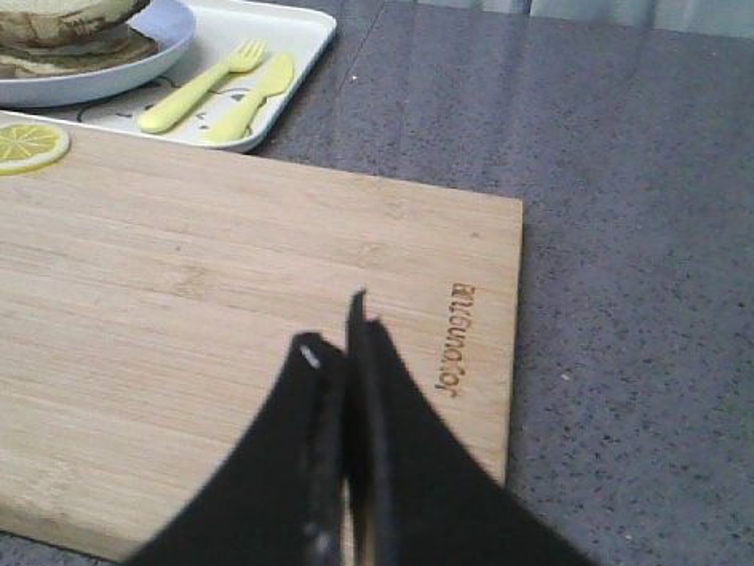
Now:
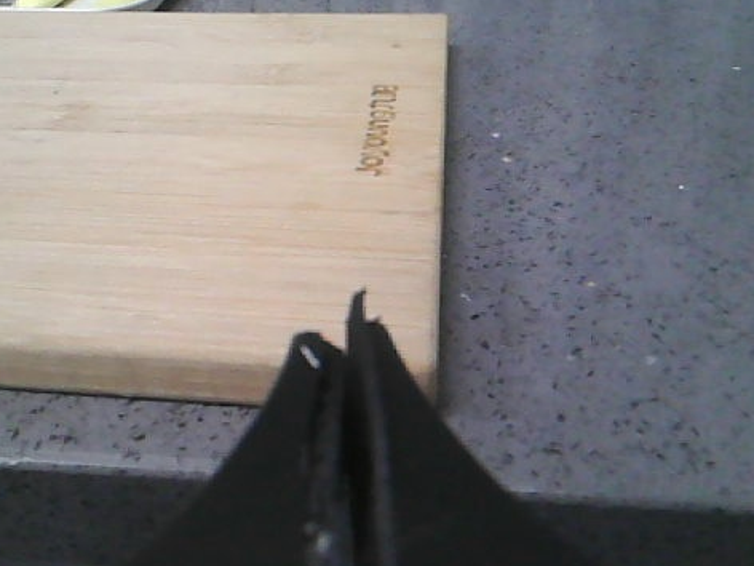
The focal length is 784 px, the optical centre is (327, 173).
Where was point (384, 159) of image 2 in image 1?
[459, 377]
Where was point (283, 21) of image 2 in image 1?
[375, 187]
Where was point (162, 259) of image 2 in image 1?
hidden
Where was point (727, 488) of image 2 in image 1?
out of view
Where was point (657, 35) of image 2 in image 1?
[714, 242]
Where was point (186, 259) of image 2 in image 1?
hidden
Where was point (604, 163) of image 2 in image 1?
[652, 397]
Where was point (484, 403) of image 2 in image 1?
out of view
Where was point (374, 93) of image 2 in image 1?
[454, 293]
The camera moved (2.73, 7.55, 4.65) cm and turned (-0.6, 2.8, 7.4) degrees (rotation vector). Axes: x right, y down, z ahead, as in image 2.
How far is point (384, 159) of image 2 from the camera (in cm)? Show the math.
In image 1: (459, 377)
Lens distortion: small
Corrected for the turn = (459, 377) rotated by (0.6, -2.8, -7.4) degrees = (444, 351)
Shift in y = 351 - 159 = 192 px
Pixels from centre = 351 - 173 = 178 px
Depth = (focal length × move down - pixels from centre × move ahead) / shift = (784 × 7.55 - 178 × 4.65) / 192 = (5919.2 - 827.7) / 192 = 5091.5 / 192 = 26.5 cm
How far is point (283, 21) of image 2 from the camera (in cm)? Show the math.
In image 1: (375, 187)
Lens distortion: small
Corrected for the turn = (375, 187) rotated by (0.6, -2.8, -7.4) degrees = (338, 175)
Shift in y = 175 - 21 = 154 px
Pixels from centre = 175 - 173 = 2 px
Depth = (focal length × move down - pixels from centre × move ahead) / shift = (784 × 7.55 - 2 × 4.65) / 154 = (5919.2 - 9.3) / 154 = 5909.9 / 154 = 38.4 cm
